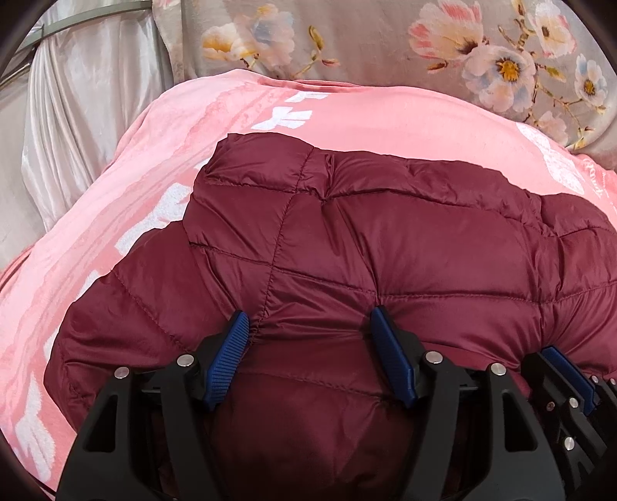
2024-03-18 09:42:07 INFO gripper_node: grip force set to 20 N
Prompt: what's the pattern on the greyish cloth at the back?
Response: big flowers

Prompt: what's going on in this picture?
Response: black gripper fingers with blue pads are at a puffy maroon quilted item lying on pink fabric, with a flowery cloth behind it.

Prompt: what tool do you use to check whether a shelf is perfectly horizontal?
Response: a spirit level

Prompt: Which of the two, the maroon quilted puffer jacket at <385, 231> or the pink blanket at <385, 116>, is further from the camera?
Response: Between the maroon quilted puffer jacket at <385, 231> and the pink blanket at <385, 116>, the more distant from the lens is the pink blanket.

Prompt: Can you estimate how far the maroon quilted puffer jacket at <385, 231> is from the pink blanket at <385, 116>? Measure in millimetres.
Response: The vector from the pink blanket at <385, 116> to the maroon quilted puffer jacket at <385, 231> has a length of 346 mm.

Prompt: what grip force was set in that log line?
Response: 20 N

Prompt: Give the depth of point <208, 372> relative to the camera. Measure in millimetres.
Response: The camera is separated from point <208, 372> by 68 mm.

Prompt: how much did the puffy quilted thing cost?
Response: i can't tell its price from a photo.

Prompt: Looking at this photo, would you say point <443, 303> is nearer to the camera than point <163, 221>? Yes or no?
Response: Yes.

